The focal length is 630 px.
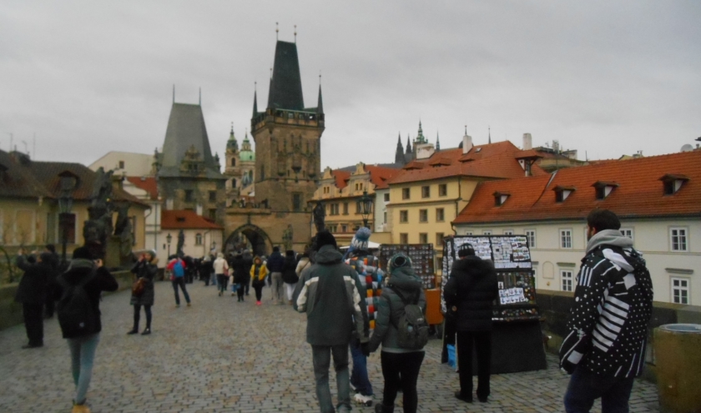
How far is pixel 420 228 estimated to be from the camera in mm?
48094

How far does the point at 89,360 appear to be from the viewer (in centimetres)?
643

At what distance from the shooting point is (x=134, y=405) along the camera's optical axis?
657cm

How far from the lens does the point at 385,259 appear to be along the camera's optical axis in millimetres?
11672

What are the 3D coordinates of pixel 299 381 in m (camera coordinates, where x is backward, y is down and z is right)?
(-7.68, 2.13, -0.63)

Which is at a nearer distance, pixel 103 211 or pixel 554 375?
pixel 554 375

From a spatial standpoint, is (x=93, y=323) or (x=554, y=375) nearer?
(x=93, y=323)

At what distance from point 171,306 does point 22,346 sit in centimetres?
753

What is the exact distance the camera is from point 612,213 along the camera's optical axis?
14.6 ft

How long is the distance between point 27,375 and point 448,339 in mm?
5550

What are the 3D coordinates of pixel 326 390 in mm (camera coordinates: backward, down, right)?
(-5738, 1671, -217)

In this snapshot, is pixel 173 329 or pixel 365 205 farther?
pixel 365 205

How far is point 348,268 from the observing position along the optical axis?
19.8ft

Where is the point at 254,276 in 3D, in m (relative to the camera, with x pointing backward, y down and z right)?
(-18.52, 2.06, -2.83)

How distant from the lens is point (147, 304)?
39.8ft

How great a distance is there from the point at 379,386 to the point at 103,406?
3.08 meters

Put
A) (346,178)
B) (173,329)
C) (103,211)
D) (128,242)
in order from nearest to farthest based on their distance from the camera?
(173,329) < (103,211) < (128,242) < (346,178)

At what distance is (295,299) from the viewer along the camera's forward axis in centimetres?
609

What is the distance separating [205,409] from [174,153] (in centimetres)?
7427

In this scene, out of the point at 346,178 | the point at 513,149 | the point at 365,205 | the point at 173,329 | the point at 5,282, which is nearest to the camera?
the point at 173,329

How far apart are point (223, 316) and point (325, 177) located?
55.7 m

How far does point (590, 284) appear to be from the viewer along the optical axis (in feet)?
13.3

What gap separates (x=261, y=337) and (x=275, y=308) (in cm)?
574
